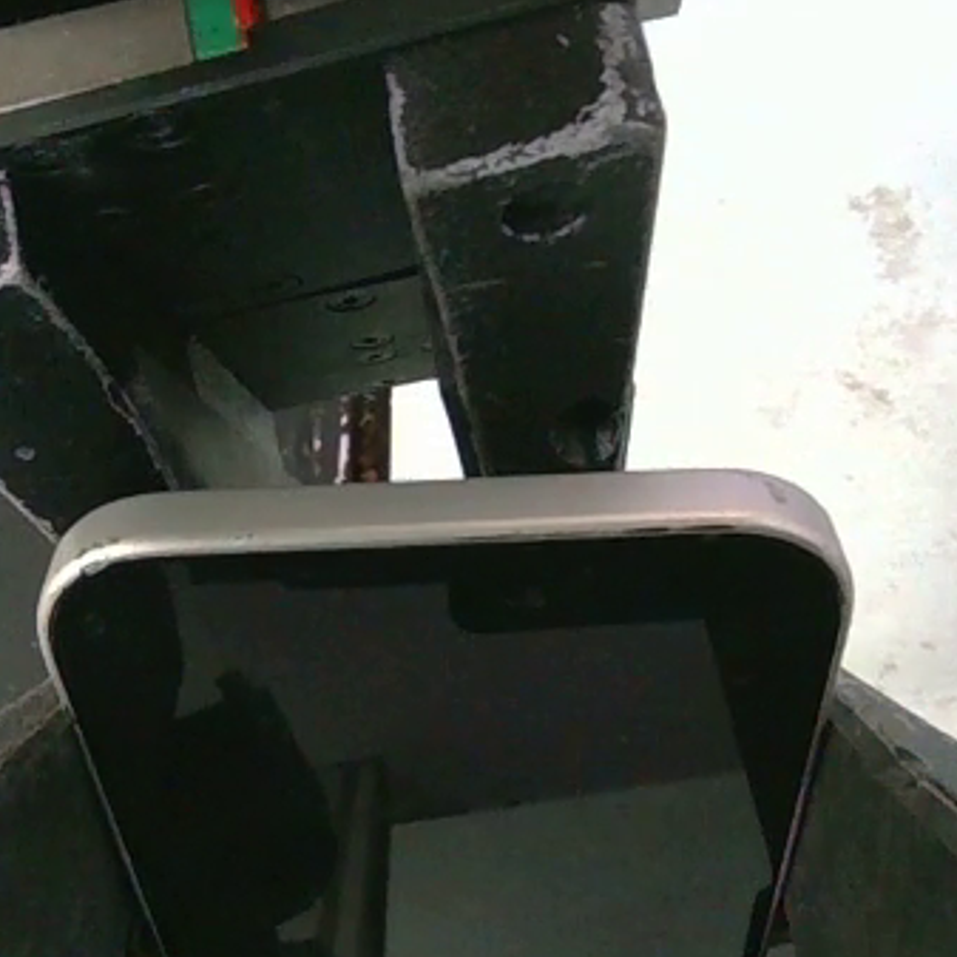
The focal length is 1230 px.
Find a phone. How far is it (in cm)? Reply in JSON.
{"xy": [538, 651], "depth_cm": 10.8}
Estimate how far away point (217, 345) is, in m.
0.153
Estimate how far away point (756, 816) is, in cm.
12.4
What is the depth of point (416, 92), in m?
0.098
